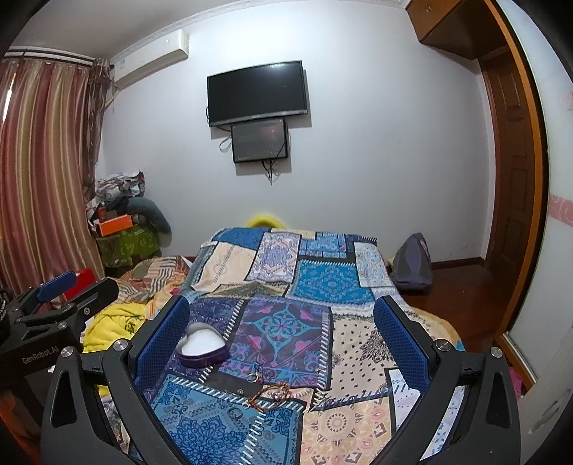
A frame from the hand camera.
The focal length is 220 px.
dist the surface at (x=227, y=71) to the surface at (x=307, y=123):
0.7 m
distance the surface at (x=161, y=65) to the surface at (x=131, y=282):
1.8 m
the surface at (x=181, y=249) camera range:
1.9 m
